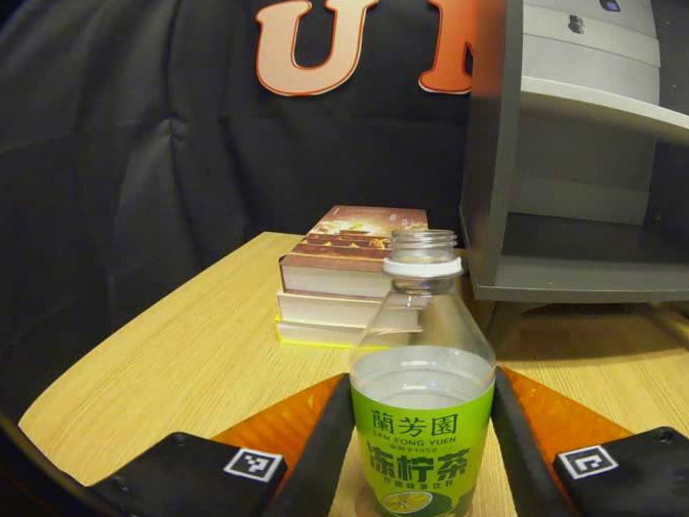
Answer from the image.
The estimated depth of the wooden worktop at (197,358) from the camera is 394 mm.
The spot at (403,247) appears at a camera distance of 122 mm.
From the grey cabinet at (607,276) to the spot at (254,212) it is 847 mm.
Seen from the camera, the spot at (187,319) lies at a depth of 478 mm.
